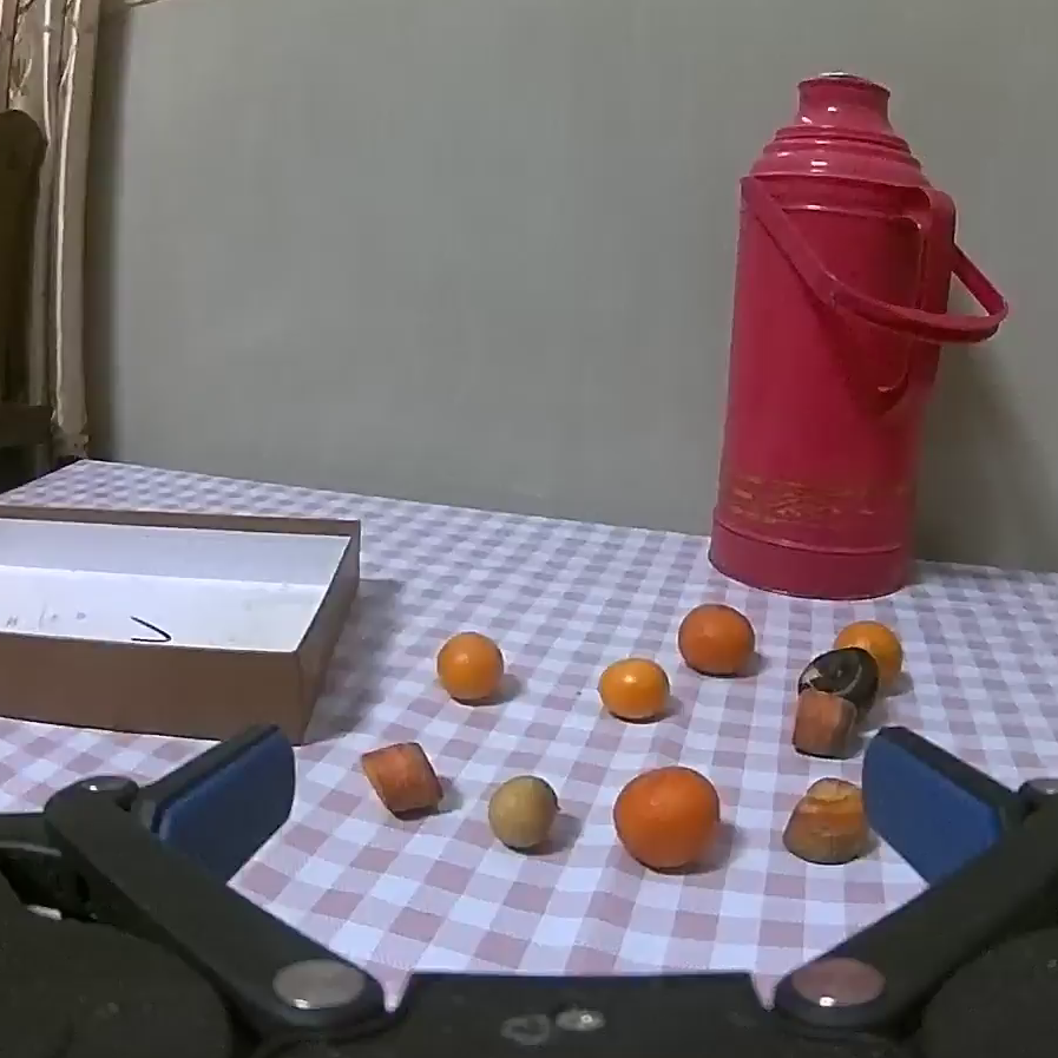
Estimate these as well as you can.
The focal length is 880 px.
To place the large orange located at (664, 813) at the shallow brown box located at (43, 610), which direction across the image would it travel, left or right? left
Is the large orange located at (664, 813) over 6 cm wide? No.
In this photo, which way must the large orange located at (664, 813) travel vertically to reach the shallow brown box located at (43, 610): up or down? up
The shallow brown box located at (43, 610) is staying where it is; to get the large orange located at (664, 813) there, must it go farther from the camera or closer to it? farther
